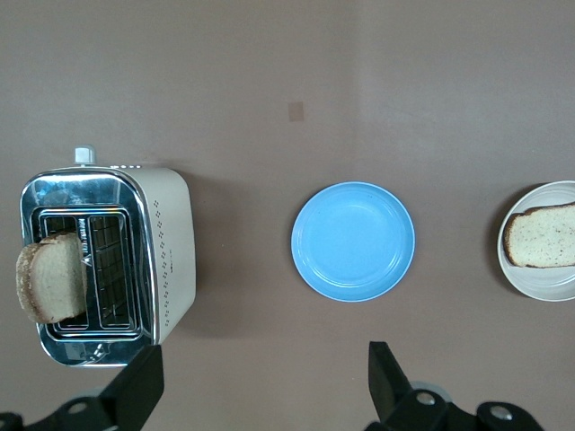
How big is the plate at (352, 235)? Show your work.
True span ~ 19.8 cm
Opposite edges: (291, 241), (414, 241)
Span in pixels = 414 - 291 = 123 px
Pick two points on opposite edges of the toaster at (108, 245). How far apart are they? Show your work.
True span ~ 24.5 cm
Opposite edges: (104, 167), (115, 365)
Span in pixels = sqrt((115 - 104)**2 + (365 - 167)**2) = 198 px
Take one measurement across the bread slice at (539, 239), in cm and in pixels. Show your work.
True span ~ 9.9 cm
Opposite edges: (539, 207), (539, 268)
Span in pixels = 268 - 207 = 61 px
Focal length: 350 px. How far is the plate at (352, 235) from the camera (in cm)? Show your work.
Distance from the camera = focal length * true span / span in pixels = 350 * 19.8 / 123 = 56.3 cm
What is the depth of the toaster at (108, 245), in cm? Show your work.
Distance from the camera = focal length * true span / span in pixels = 350 * 24.5 / 198 = 43.3 cm
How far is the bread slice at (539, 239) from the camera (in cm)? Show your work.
Distance from the camera = focal length * true span / span in pixels = 350 * 9.9 / 61 = 56.8 cm
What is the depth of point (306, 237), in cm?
57.1
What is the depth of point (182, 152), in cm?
56.6
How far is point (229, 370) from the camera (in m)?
0.624
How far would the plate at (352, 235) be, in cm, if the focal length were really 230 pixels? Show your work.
Distance from the camera = focal length * true span / span in pixels = 230 * 19.8 / 123 = 37.0 cm
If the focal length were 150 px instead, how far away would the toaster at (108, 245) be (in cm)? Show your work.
Distance from the camera = focal length * true span / span in pixels = 150 * 24.5 / 198 = 18.6 cm
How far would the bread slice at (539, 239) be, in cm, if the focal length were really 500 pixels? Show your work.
Distance from the camera = focal length * true span / span in pixels = 500 * 9.9 / 61 = 81.1 cm
